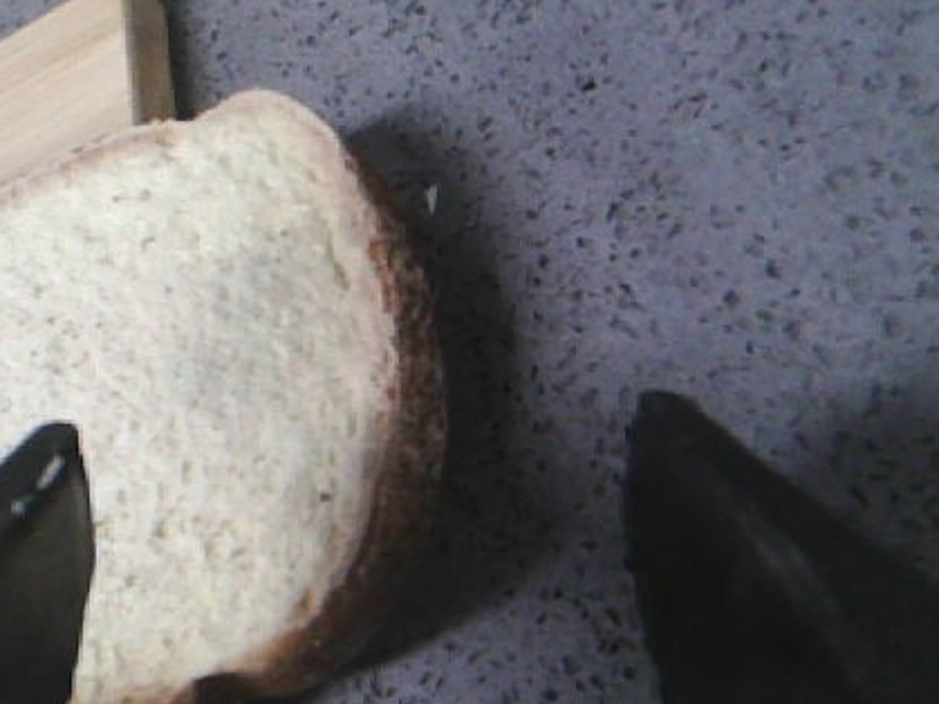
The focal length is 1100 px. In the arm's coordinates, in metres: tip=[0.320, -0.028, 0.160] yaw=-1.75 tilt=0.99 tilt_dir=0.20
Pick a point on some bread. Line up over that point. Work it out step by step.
Bread: at (200, 292)
Where the gripper would land: (578, 587)
Error right in the image ≈ -0.047 m
Error up in the image ≈ 0.046 m
Image right, in the arm's axes = (cos(yaw), sin(yaw)) = (cos(-1.75), sin(-1.75)) = (-0.178, -0.984)
Image up, in the arm's axes = (-sin(yaw), cos(yaw)) = (0.984, -0.178)
Move = error right × image right + error up × image up = -0.047 × (-0.178, -0.984) + 0.046 × (0.984, -0.178) = (0.054, 0.038) m
Target = tip + move = (0.320, -0.028) + (0.054, 0.038) = (0.374, 0.010) m
Length of the move = √(0.054² + 0.038²) = 0.066 m
Lined up before the move (within 0.02 m)? 0.066 ≥ 0.02, so no
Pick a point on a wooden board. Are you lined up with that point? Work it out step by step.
Wooden board: at (79, 75)
Where the gripper would land: (578, 587)
Error right in the image ≈ -0.098 m
Error up in the image ≈ 0.119 m
Image right, in the arm's axes = (cos(yaw), sin(yaw)) = (cos(-1.75), sin(-1.75)) = (-0.178, -0.984)
Image up, in the arm's axes = (-sin(yaw), cos(yaw)) = (0.984, -0.178)
Move = error right × image right + error up × image up = -0.098 × (-0.178, -0.984) + 0.119 × (0.984, -0.178) = (0.135, 0.075) m
Target = tip + move = (0.320, -0.028) + (0.135, 0.075) = (0.455, 0.047) m
Length of the move = √(0.135² + 0.075²) = 0.154 m
Lined up (within 0.02 m)? 0.154 ≥ 0.02, so no
